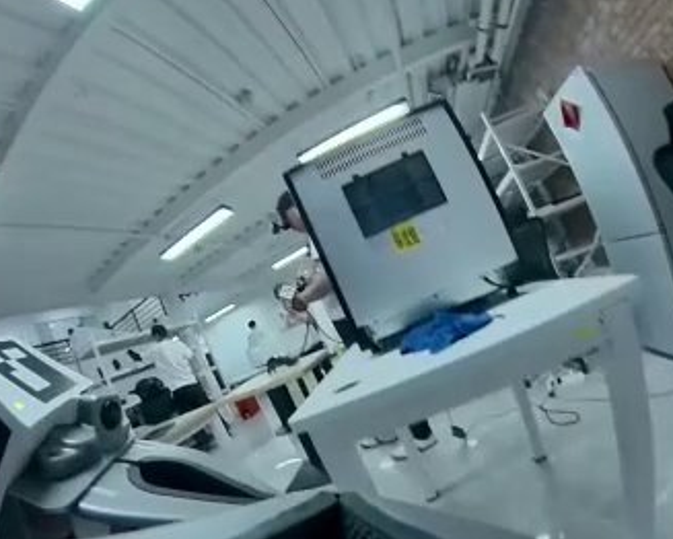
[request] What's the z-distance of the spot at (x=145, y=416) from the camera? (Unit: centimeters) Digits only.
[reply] 306
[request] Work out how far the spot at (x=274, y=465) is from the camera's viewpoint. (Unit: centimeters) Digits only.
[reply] 213
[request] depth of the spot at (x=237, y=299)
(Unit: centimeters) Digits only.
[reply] 514
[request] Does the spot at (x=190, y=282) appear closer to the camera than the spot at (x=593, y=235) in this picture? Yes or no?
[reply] No
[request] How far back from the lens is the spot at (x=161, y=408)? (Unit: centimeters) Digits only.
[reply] 309
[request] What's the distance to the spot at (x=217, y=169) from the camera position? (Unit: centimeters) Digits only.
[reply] 320
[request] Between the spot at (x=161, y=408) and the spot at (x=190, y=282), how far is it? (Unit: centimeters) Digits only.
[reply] 249
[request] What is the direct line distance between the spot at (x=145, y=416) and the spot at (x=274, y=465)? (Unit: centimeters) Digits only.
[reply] 203
